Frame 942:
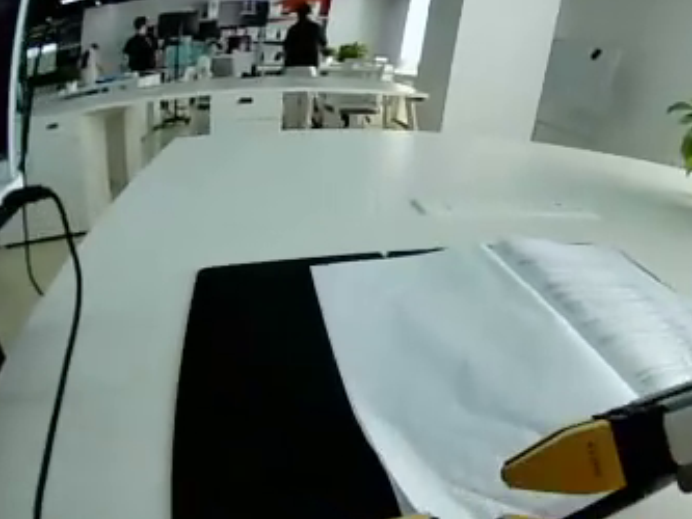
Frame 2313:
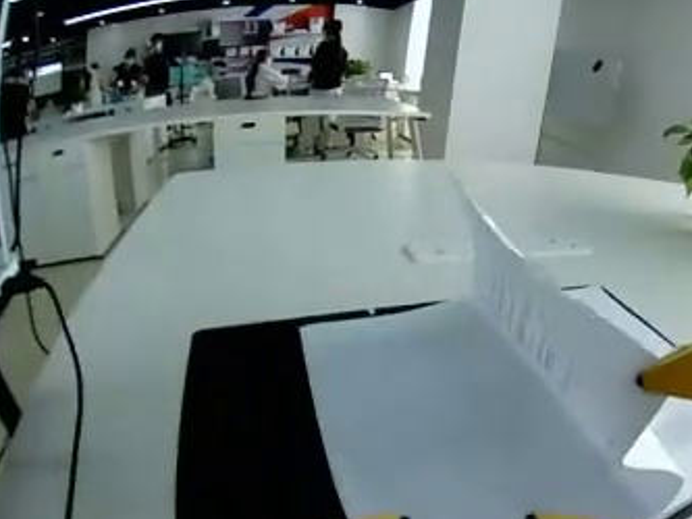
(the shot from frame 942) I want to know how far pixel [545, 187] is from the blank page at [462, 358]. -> roughly 0.548 m
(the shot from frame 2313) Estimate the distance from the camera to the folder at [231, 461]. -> roughly 0.280 m
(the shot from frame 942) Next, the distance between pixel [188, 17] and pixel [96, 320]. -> roughly 5.925 m
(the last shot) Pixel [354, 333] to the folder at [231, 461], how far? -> roughly 0.178 m
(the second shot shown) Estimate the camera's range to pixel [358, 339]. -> roughly 0.406 m
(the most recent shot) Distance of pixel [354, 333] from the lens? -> roughly 0.414 m
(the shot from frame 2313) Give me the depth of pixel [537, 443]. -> roughly 0.268 m
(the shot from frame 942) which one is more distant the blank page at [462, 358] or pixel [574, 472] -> the blank page at [462, 358]
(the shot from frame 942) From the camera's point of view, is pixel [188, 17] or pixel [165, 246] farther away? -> pixel [188, 17]
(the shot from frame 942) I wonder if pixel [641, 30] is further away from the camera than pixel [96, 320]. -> yes
